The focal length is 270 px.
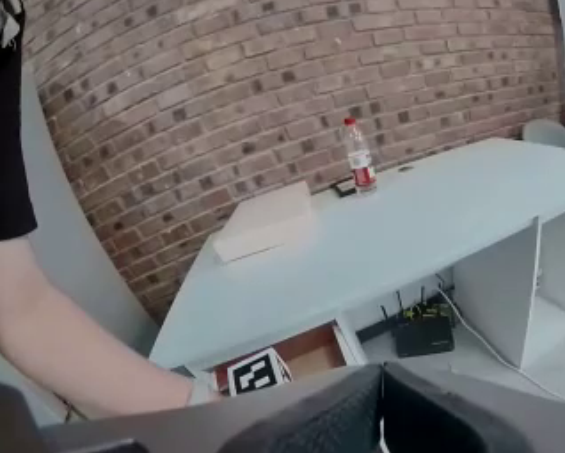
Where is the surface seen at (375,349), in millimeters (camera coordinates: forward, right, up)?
(1088, 391, -562)

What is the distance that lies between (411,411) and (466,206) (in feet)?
1.836

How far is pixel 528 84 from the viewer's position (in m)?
0.796

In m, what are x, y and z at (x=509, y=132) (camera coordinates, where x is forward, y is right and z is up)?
(0.882, 0.987, 0.462)

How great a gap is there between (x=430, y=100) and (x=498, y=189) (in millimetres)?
541

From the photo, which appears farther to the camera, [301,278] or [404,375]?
[301,278]

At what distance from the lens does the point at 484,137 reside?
0.896 metres

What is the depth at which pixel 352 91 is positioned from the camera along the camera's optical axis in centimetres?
85.6

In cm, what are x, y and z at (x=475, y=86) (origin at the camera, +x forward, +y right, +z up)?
(82.4, 73.4, 60.4)

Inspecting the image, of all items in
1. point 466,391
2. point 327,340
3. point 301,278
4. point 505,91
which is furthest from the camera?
point 505,91

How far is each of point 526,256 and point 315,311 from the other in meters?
0.574

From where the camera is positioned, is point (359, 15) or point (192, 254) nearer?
point (359, 15)

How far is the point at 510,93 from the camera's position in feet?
2.683

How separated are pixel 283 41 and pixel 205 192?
559mm

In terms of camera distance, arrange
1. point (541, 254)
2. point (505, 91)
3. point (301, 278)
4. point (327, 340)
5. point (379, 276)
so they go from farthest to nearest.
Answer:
point (505, 91) → point (541, 254) → point (327, 340) → point (301, 278) → point (379, 276)

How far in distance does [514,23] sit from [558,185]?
93.7 centimetres

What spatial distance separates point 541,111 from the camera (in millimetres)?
832

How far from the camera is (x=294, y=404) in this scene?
0.231 feet

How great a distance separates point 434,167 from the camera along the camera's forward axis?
0.779 meters

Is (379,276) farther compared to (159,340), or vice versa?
(159,340)

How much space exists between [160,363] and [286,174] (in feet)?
2.253

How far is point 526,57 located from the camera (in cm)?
75.1

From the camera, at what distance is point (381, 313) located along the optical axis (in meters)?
1.108
